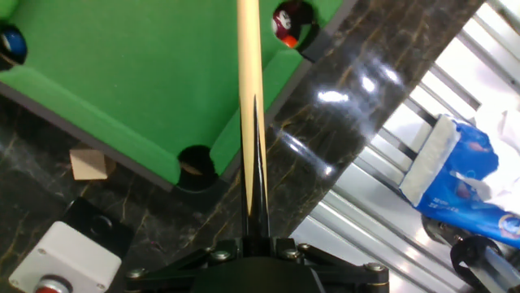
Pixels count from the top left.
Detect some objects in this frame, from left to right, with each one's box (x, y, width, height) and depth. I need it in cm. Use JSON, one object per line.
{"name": "green mini pool table", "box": [0, 0, 304, 185], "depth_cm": 29.2}
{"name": "blue billiard ball", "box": [0, 28, 27, 28], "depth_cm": 27.5}
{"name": "small wooden block", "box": [70, 142, 46, 38], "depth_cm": 34.9}
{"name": "maroon striped billiard ball", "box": [271, 10, 21, 29], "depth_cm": 28.8}

